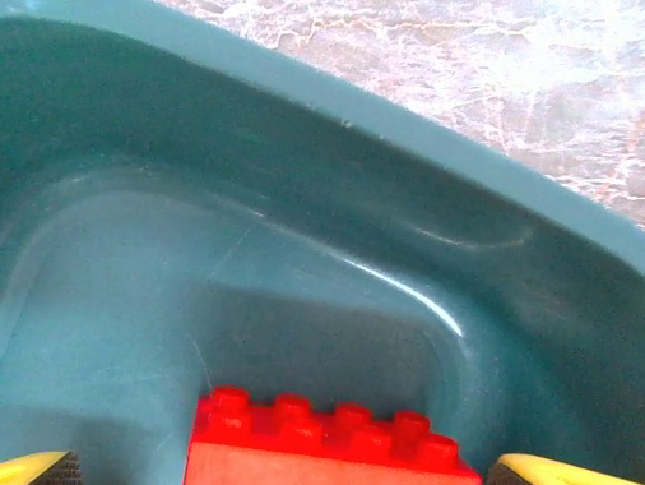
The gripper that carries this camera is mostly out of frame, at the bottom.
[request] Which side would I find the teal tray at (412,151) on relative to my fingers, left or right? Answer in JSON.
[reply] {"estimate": "right"}
